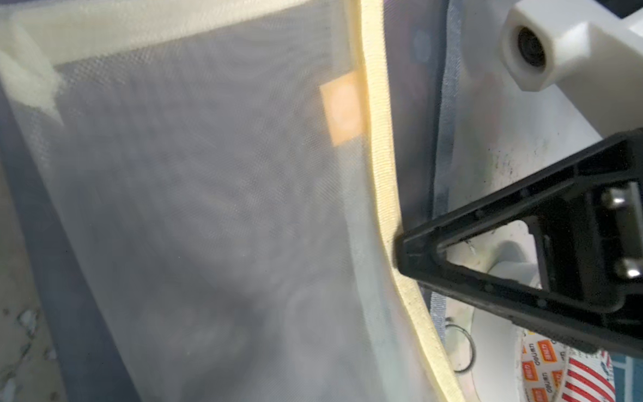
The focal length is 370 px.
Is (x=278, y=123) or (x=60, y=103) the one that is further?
(x=278, y=123)

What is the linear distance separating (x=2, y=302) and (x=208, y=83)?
0.241 feet

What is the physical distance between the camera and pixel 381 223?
160 millimetres

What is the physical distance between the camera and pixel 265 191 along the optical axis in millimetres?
117

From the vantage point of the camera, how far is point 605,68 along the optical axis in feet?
0.53

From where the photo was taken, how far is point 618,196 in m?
0.13

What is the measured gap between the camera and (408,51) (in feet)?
0.61

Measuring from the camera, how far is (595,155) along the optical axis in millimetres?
135

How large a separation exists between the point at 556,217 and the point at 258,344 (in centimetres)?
11.7

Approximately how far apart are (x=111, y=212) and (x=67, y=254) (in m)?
0.01

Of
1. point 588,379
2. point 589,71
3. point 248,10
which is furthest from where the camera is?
point 588,379

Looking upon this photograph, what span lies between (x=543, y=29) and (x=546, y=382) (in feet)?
0.73

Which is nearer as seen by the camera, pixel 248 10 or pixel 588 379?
pixel 248 10

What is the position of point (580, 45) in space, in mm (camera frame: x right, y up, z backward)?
(95, 55, -160)

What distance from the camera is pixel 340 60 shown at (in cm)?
14.3

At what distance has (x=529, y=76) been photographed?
0.18 metres

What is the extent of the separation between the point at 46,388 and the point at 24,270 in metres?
0.03

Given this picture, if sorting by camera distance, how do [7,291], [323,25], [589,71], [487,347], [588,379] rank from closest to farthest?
1. [7,291]
2. [323,25]
3. [589,71]
4. [487,347]
5. [588,379]

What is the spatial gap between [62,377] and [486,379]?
0.23m

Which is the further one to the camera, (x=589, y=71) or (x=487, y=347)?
(x=487, y=347)

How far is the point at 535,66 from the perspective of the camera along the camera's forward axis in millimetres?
175

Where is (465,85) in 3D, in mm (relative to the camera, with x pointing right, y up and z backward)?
(81, 62, -234)

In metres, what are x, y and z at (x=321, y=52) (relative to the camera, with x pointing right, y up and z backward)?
(-0.001, 0.050, -0.134)
